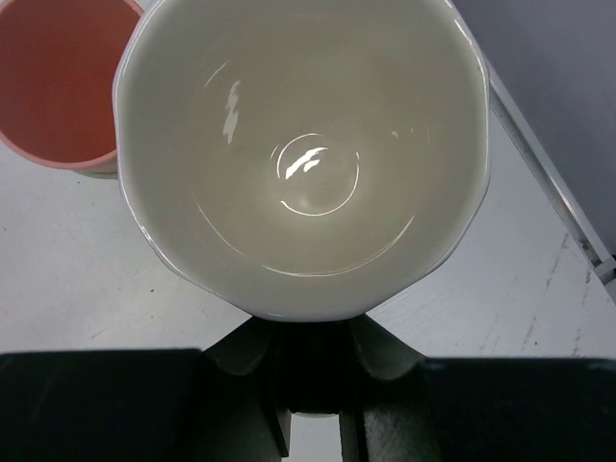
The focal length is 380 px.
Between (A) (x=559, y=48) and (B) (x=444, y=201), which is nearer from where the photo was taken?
(B) (x=444, y=201)

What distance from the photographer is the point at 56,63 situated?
0.19 meters

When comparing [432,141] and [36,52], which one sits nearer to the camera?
[432,141]

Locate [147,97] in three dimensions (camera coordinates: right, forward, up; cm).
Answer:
(-4.0, 9.0, 3.3)

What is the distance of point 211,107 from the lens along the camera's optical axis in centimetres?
10.7

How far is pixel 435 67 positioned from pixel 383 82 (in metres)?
0.02

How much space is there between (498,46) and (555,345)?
273 millimetres

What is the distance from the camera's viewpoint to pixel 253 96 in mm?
113

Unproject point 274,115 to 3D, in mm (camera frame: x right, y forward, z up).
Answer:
(-13, 120, 38)

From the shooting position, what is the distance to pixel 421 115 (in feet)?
0.33

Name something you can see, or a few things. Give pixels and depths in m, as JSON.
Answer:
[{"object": "teal cup", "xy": [298, 154], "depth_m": 0.127}]

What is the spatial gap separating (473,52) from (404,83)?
0.065 feet

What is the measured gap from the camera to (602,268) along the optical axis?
0.34 metres

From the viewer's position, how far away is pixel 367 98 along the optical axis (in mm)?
111

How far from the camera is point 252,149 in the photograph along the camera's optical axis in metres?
0.12

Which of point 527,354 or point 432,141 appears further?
point 527,354

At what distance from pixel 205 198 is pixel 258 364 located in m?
0.05

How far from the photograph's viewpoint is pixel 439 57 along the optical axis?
0.285 ft
